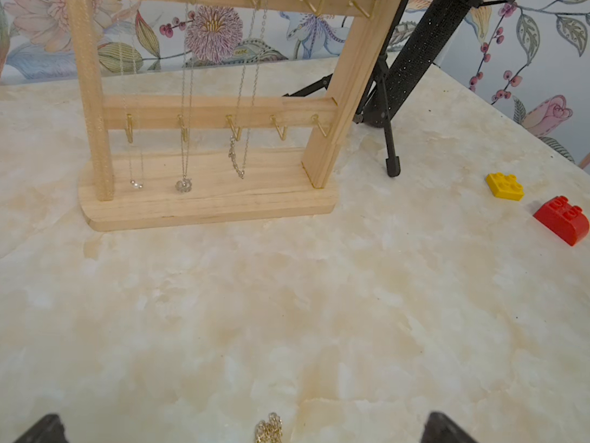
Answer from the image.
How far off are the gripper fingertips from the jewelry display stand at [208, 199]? 25.9 centimetres
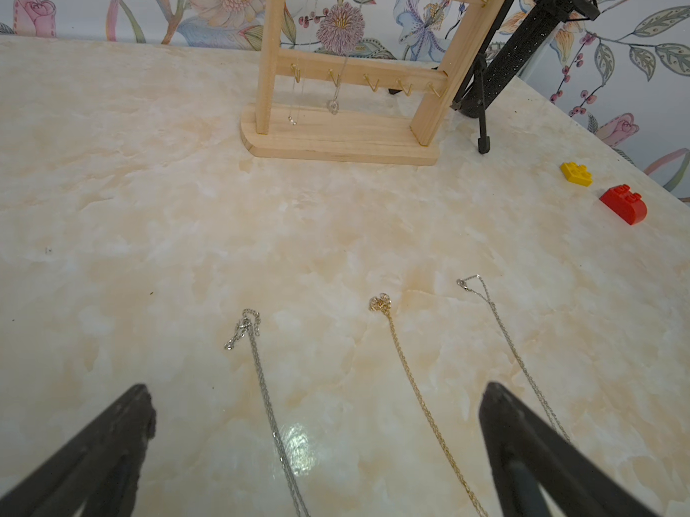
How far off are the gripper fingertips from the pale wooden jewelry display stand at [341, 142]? 32.6 centimetres
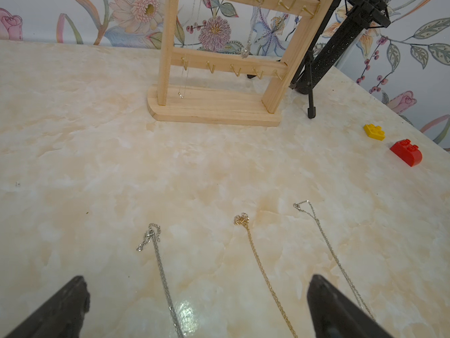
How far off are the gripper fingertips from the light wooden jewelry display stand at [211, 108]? 33.1 centimetres
